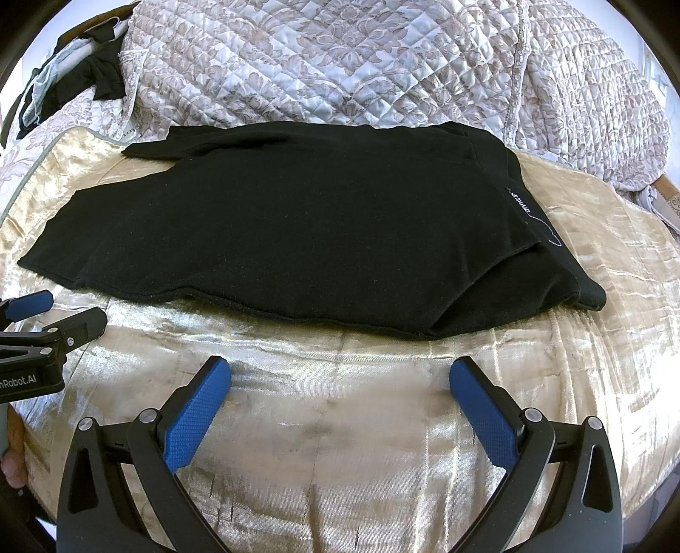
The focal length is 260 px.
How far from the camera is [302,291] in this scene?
11.5 cm

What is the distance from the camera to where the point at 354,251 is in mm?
137

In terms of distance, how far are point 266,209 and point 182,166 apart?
6.43 inches

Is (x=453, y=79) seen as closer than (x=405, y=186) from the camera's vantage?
No

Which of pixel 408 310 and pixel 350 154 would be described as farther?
pixel 350 154

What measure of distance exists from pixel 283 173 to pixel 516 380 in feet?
0.68

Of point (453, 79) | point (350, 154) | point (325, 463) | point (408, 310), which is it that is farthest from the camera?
point (453, 79)

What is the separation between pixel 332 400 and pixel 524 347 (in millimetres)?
97

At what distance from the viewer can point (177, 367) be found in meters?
0.10

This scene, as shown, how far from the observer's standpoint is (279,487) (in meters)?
0.07

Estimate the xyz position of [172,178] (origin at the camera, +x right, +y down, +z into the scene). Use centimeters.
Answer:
(-16.6, -10.7, 20.6)

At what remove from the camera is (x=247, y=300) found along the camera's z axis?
0.353 ft

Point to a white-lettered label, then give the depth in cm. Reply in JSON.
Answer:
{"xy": [521, 204], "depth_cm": 17.4}

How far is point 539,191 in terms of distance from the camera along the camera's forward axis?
219mm

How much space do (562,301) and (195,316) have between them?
0.664ft

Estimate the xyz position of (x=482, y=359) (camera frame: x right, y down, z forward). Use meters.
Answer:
(0.066, 0.034, 0.104)

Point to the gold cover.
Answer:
[595, 238]

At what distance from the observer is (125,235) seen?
0.15 m

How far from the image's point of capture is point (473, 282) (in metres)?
0.12
